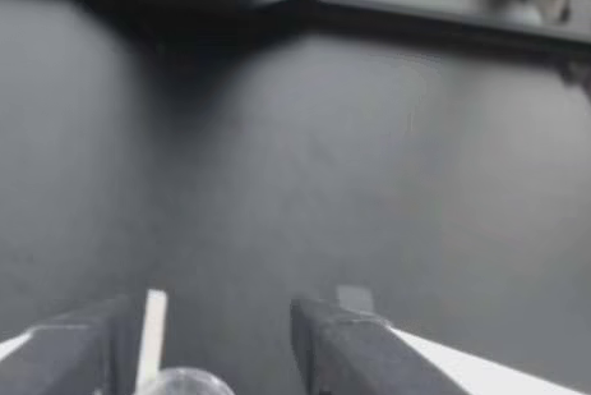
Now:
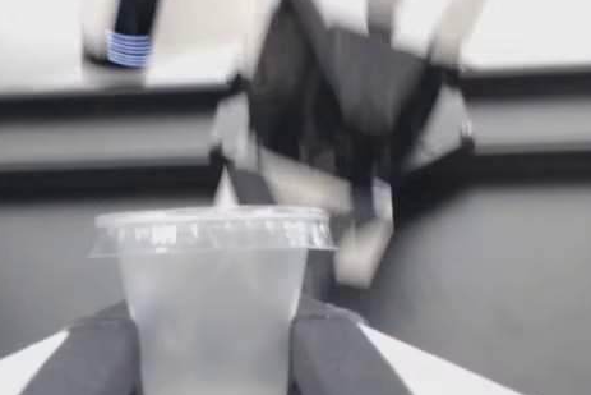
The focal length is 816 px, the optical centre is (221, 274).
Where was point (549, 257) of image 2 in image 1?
[361, 105]
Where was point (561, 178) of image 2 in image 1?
[386, 37]
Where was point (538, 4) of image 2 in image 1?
out of view
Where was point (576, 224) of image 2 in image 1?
[389, 80]
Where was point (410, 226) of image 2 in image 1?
[250, 58]
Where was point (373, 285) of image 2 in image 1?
[210, 105]
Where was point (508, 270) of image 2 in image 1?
[326, 110]
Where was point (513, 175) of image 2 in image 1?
[347, 28]
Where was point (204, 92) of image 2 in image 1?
out of view
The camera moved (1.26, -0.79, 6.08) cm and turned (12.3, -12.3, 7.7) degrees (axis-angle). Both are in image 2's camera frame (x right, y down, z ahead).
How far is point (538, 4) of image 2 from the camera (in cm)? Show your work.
Same point in image 1: out of view, so can't triangulate
Depth by eye ~ 79.7 cm
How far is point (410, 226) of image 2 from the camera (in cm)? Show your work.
Same point in image 1: (250, 58)
Lens distortion: small
With the camera's turn undone = (250, 58) rotated by (-12.3, 12.3, -7.7) degrees = (408, 221)
Parallax in y = 221 - 226 = -5 px, too small to triangulate
Depth by eye ~ 53.9 cm
